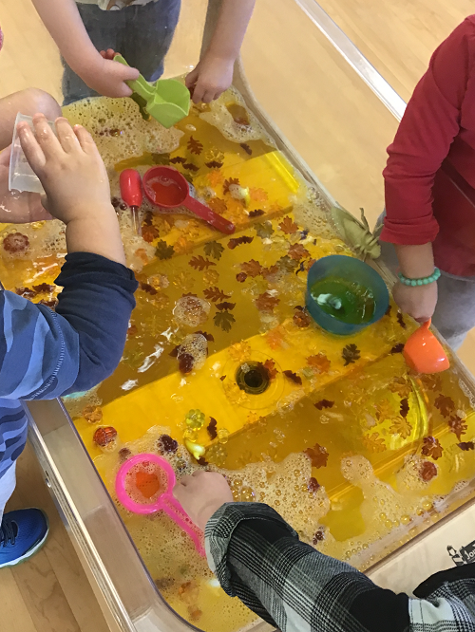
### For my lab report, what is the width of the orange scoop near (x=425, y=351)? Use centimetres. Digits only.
6.2

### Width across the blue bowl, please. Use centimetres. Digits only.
11.9

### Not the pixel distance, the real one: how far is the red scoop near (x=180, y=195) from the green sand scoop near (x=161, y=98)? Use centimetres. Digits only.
13.7

